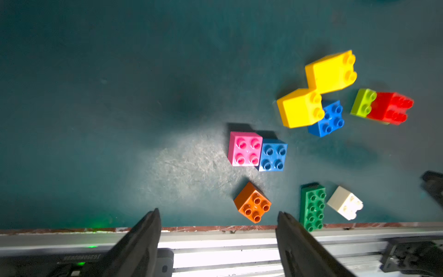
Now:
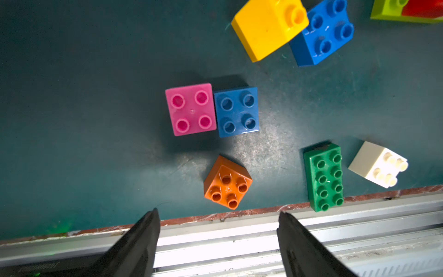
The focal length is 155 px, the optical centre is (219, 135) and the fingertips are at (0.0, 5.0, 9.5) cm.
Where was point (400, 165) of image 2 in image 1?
[358, 205]
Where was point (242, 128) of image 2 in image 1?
[274, 168]
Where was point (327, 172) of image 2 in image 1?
[315, 204]
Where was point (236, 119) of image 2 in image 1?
[272, 161]
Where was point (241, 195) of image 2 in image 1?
[262, 213]
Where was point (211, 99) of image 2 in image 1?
[260, 146]
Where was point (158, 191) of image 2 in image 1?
[200, 202]
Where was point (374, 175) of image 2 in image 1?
[343, 210]
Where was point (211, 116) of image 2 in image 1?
[258, 157]
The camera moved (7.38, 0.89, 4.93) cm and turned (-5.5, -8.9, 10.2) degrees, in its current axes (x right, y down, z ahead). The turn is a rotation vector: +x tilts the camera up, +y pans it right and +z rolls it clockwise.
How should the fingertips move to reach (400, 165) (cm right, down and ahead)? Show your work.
Same point in image 1: (358, 205)
Lens distortion: small, but non-square pixels can throw off triangulation
Estimated depth ≈ 14.3 cm
Right of the camera ≈ 16.8 cm
Down from the camera ≈ 2.6 cm
From the fingertips = (right, down, depth) - fingertips = (16.8, 2.6, 14.3) - (0.0, 5.0, 9.5) = (16.8, -2.4, 4.8) cm
Between the fingers? no
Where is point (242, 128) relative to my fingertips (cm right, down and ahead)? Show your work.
Same point in image 1: (274, 168)
Lens distortion: small
Corrected for the turn = (274, 168) rotated by (5.5, 8.9, -10.2) degrees = (306, 142)
Parallax in x = 306 - 242 = 64 px
Pixels from centre = 306 - 219 = 87 px
Depth = (focal length * move right - pixels from centre * move ahead) / parallax = (155 * 7.38 - 87 * 4.93) / 64 = (1143.9 - 428.91) / 64 = 714.99 / 64 = 11.2 cm
Right of the camera = (x - centre x) * depth / focal length = (242 - 219) * 11.2 / 155 = 1.7 cm
Down from the camera = (y - centre y) * depth / focal length = (128 - 135) * 11.2 / 155 = -0.5 cm
From the fingertips = (right, down, depth) - fingertips = (1.7, -0.5, 11.2) - (0.0, 5.0, 9.5) = (1.7, -5.5, 1.7) cm
Between the fingers? no
